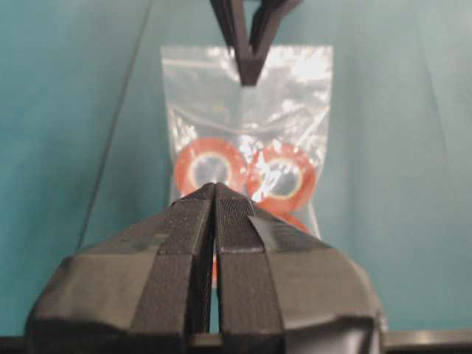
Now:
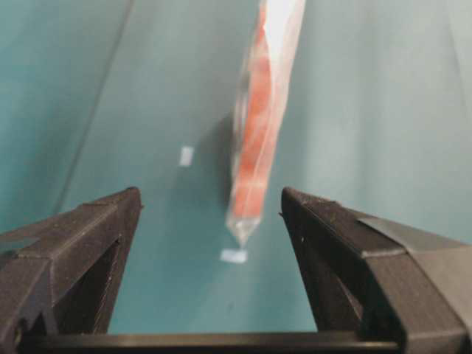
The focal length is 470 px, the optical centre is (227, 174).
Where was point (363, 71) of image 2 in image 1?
[347, 113]
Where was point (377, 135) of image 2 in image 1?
[363, 173]
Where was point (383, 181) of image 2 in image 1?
[369, 216]
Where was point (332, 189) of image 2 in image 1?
[322, 226]
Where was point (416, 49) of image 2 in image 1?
[396, 88]
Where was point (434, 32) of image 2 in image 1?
[412, 71]
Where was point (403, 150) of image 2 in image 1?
[386, 185]
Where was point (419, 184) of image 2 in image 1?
[402, 217]
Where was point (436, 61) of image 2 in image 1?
[415, 98]
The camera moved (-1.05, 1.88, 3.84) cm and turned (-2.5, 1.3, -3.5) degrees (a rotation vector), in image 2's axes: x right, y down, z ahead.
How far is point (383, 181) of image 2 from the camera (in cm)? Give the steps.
Match in image 1: (369, 216)
Lens distortion: small
With the camera's turn undone = (369, 216) rotated by (2.5, -1.3, 3.5) degrees = (355, 203)
Shift in x = 355 - 383 = -28 px
Pixels from centre = 355 - 227 = 128 px
Depth = (focal length * move right - pixels from centre * move ahead) / shift = (470 * (-1.05) - 128 * 3.84) / (-28) = (-493.5 - 491.52) / (-28) = -985.02 / (-28) = 35.2 cm
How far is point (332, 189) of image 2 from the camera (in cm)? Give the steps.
Match in image 1: (322, 226)
Lens distortion: small
With the camera's turn undone = (322, 226) rotated by (2.5, -1.3, 3.5) degrees = (308, 210)
Shift in x = 308 - 332 = -24 px
Pixels from centre = 308 - 227 = 81 px
Depth = (focal length * move right - pixels from centre * move ahead) / shift = (470 * (-1.05) - 81 * 3.84) / (-24) = (-493.5 - 311.04) / (-24) = -804.54 / (-24) = 33.5 cm
